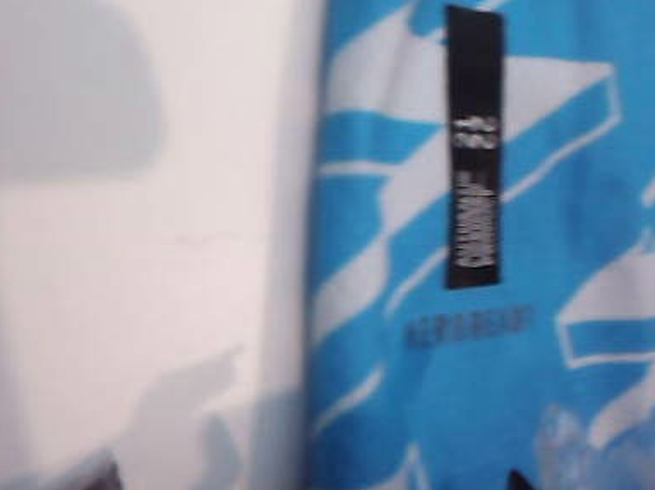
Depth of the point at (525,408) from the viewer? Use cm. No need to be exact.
The camera is 16 centimetres from the point at (525,408).
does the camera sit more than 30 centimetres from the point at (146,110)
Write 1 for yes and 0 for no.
0
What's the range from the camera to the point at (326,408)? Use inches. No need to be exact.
The depth is 5 inches.
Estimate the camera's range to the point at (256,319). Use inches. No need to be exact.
Estimated at 5 inches.
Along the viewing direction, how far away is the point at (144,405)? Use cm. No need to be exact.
Maybe 11 centimetres.
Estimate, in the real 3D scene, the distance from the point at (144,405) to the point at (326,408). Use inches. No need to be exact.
Close to 1 inch.
